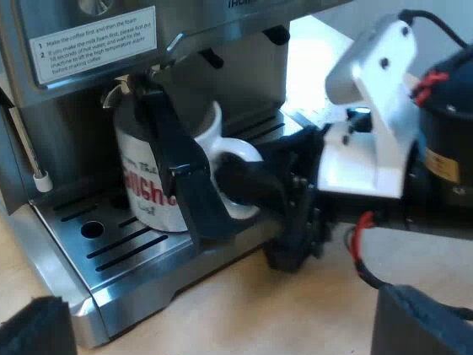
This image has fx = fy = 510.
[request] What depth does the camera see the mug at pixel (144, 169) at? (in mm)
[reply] 377mm
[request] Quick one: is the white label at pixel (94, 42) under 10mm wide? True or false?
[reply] false
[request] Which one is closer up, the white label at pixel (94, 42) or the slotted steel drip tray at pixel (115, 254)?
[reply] the white label
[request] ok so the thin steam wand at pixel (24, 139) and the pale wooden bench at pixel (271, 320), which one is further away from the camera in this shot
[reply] the pale wooden bench
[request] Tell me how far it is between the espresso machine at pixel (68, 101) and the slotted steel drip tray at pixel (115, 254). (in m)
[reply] 0.125m
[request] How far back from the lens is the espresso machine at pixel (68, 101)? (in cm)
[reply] 39.8cm
